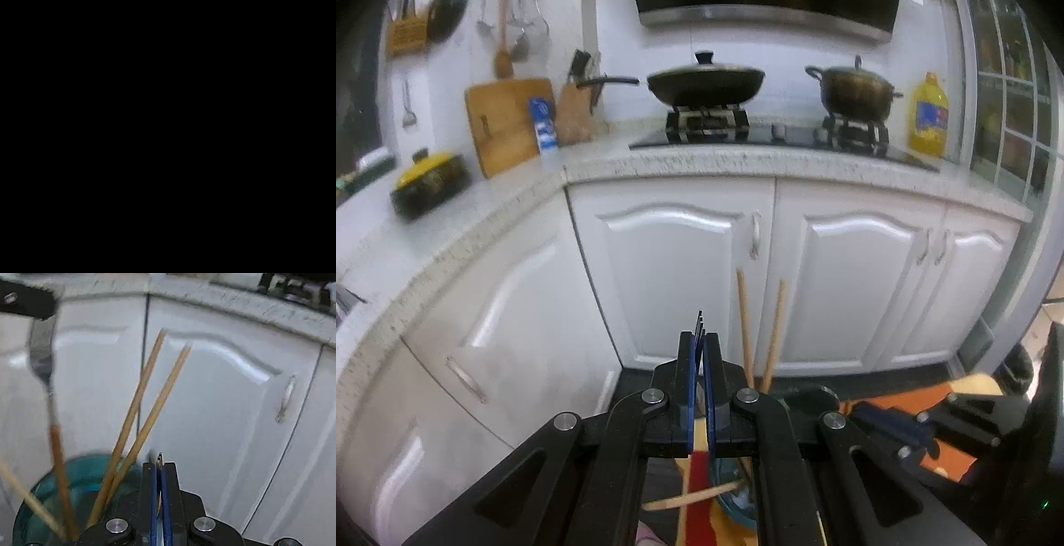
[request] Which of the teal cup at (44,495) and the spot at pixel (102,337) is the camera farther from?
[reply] spot at pixel (102,337)
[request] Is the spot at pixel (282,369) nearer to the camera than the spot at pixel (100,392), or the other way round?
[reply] spot at pixel (282,369)
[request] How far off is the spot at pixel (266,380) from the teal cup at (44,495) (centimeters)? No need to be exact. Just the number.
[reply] 48
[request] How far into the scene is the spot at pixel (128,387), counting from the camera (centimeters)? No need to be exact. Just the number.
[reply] 77
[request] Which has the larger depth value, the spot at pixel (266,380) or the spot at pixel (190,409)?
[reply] spot at pixel (190,409)
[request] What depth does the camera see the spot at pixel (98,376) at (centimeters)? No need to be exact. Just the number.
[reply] 67
